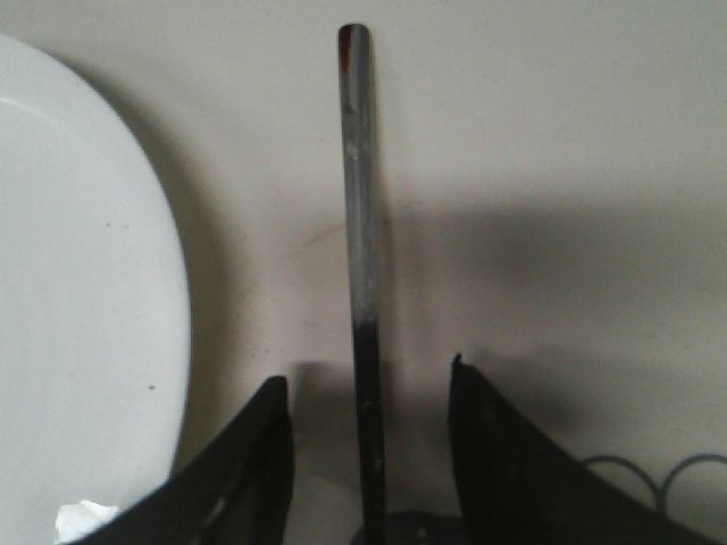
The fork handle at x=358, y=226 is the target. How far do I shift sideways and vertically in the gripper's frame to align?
left by 0.004 m and up by 0.028 m
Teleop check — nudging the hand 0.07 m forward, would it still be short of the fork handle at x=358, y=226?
no
